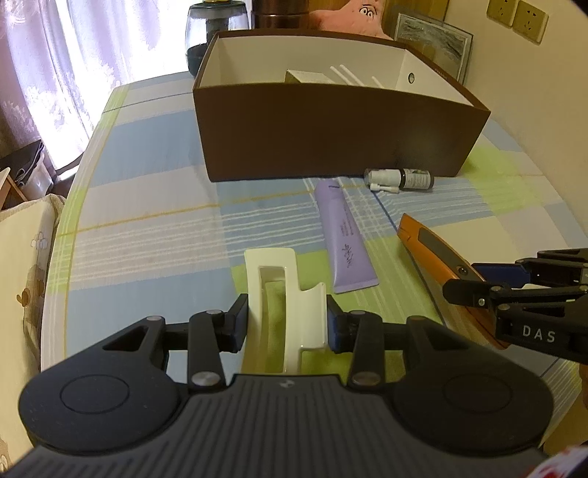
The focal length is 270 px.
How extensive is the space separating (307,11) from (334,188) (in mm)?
394

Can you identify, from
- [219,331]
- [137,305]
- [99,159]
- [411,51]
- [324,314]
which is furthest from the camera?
[411,51]

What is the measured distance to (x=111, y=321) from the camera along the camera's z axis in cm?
20.0

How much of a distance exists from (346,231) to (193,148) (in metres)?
0.228

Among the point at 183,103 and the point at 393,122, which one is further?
the point at 183,103

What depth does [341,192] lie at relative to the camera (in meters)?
0.271

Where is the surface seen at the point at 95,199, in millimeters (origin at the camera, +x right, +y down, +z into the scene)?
(-238, -43, 278)

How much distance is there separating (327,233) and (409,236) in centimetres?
7.6

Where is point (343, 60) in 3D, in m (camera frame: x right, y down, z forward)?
(0.100, -0.308, 0.410)

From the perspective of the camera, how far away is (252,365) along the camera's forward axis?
0.126 metres

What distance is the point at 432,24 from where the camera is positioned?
453 mm

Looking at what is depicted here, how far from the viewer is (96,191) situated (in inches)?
11.23

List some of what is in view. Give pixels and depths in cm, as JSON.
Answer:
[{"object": "brown box", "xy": [330, 135], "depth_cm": 26.8}, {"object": "small carton", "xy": [307, 76], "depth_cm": 35.6}, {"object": "purple tube", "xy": [343, 235], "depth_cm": 25.0}, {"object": "small dark spray bottle", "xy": [400, 180], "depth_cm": 30.3}]

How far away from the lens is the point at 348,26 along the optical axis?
0.414 meters

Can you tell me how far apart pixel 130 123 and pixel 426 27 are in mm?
688

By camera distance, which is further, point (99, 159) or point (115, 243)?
point (99, 159)

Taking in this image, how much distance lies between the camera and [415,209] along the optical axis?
30.0 centimetres

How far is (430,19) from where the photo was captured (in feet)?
1.468
